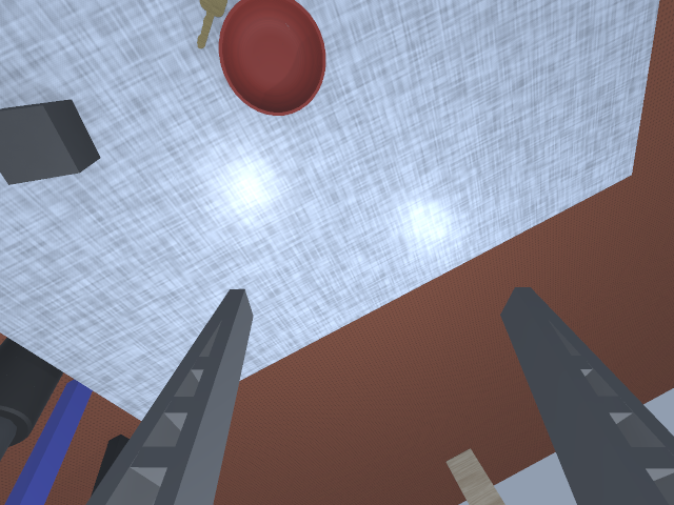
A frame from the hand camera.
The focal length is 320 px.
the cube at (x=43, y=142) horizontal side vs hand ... Left
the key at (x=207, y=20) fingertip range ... 12 inches
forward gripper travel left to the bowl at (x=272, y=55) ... 12 inches
